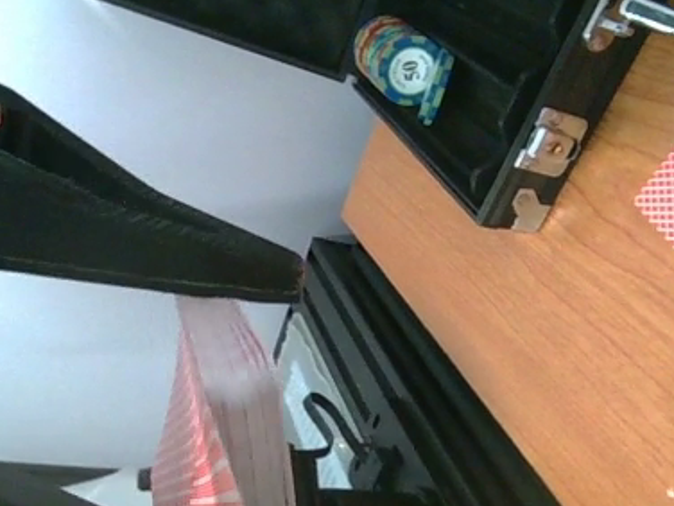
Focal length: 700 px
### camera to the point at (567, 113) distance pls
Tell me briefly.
0.310 m or so.

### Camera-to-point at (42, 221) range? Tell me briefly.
Roughly 0.095 m from the viewpoint.

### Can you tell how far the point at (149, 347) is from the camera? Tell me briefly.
About 0.612 m from the camera.

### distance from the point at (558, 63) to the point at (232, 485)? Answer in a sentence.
They're about 0.260 m apart.

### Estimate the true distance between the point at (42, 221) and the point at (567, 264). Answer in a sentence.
I'd say 0.266 m.

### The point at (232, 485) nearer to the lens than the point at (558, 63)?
yes

